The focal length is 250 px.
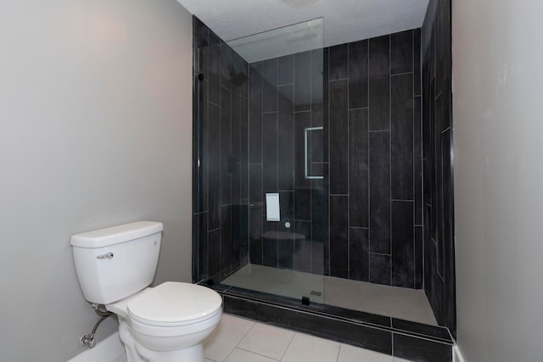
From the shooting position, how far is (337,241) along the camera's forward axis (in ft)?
8.17

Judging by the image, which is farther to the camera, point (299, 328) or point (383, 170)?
point (383, 170)

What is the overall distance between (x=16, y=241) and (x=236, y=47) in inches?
78.2

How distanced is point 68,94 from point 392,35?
8.28 ft

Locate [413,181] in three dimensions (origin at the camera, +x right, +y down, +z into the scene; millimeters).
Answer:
(1260, 8, 2246)

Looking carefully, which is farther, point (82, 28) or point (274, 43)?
point (274, 43)

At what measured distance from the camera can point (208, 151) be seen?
7.35ft

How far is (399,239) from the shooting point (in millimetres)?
2291

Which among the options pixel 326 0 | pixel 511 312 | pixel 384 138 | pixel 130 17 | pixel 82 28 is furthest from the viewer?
pixel 384 138

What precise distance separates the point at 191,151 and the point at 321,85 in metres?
1.19

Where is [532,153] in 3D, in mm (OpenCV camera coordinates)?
(739, -77, 717)

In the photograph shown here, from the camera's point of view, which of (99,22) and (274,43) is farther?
(274,43)

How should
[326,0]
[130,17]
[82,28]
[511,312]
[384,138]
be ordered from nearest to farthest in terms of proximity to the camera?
[511,312]
[82,28]
[130,17]
[326,0]
[384,138]

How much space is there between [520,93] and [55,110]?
1.87 m

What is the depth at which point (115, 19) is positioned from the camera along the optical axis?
151cm

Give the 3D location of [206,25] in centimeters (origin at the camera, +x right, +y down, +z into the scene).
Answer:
(-57, -138, 223)

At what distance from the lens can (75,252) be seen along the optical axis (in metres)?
1.27

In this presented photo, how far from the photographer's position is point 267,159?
2135 millimetres

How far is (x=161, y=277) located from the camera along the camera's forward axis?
6.01 ft

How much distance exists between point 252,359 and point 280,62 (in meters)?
2.09

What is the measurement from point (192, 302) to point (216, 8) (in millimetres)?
2096

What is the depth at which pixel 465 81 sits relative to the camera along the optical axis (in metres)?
1.21

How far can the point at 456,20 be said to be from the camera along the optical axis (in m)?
1.32
